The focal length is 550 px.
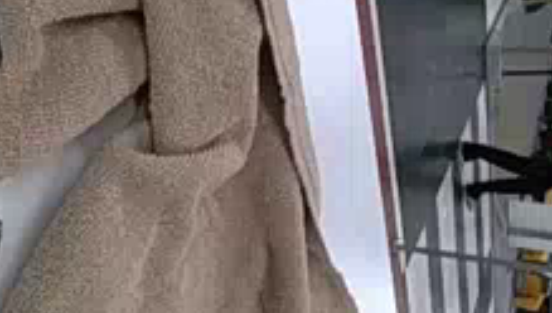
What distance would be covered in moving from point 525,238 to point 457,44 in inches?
139.81

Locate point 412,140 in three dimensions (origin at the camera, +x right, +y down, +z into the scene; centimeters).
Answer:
(89.4, -11.3, 384.5)

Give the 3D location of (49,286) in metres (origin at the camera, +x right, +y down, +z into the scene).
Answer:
(-0.089, 0.051, 0.204)

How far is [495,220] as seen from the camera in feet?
23.894

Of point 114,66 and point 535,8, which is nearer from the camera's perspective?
point 114,66

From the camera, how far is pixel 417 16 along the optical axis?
151.63 inches

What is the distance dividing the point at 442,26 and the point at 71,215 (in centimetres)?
463.0

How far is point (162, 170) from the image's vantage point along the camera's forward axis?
228 millimetres

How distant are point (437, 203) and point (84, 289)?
4.561m

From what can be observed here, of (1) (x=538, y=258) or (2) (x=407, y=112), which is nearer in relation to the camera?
(2) (x=407, y=112)

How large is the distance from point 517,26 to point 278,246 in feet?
27.336

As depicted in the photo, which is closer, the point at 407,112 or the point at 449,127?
the point at 407,112

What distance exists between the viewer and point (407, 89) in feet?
12.057

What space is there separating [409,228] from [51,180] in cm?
382.8

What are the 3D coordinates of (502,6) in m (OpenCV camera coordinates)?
(2.820, -1.903, 7.320)

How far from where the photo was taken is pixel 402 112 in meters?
3.617

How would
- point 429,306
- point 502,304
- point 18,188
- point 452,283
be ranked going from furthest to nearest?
1. point 502,304
2. point 452,283
3. point 429,306
4. point 18,188

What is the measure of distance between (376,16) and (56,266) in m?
3.077

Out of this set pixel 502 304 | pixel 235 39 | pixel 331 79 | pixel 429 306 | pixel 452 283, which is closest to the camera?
pixel 235 39

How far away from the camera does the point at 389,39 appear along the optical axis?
10.856 feet

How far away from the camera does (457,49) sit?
5.045m

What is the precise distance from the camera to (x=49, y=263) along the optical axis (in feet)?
0.674

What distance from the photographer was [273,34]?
26.5cm
